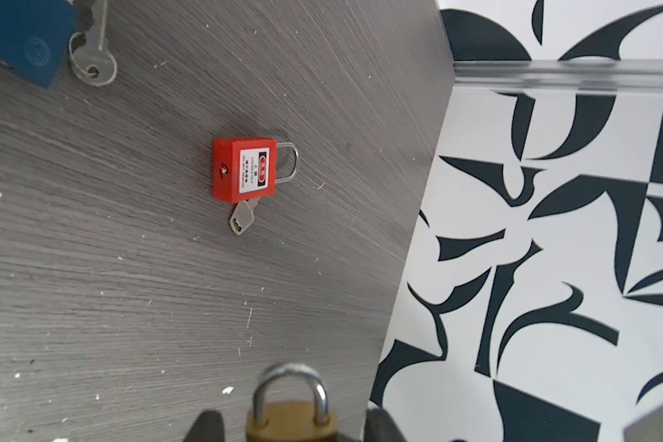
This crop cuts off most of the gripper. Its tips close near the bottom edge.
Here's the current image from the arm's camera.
The in-plane displacement between the gripper axis and the blue padlock at (x=10, y=20) amounts to 4.1 in left and 3.2 in up.
The in-plane displacement between the gripper axis and the small brass padlock at (x=291, y=438) amounts to 0.0 in right and 0.2 in up.
Compared with the fingertips, the red padlock at (x=243, y=170) sits off to the side by 1.1 in left.
The lateral shift required before the jaws line up with the key at (x=240, y=216) is 1.3 in left.
The red padlock at (x=243, y=170) lies ahead of the gripper tips, along the gripper axis, by 7.3 in.
In camera coordinates, the small brass padlock at (x=291, y=438) has a depth of 3.5 in.
